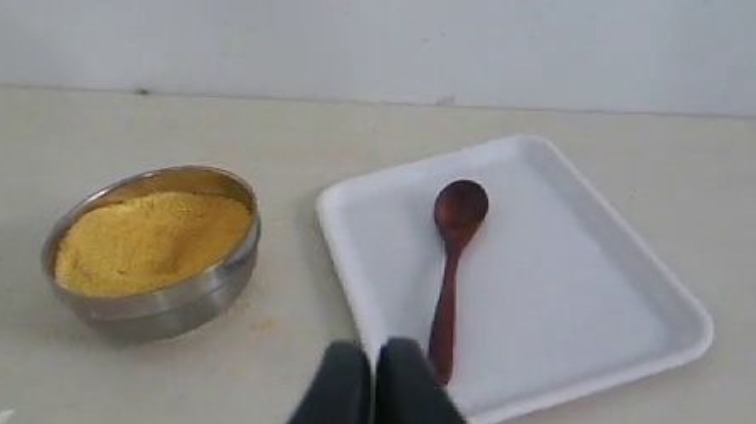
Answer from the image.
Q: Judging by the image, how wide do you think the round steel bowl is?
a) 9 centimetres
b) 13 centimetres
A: b
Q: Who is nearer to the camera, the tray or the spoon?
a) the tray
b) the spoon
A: a
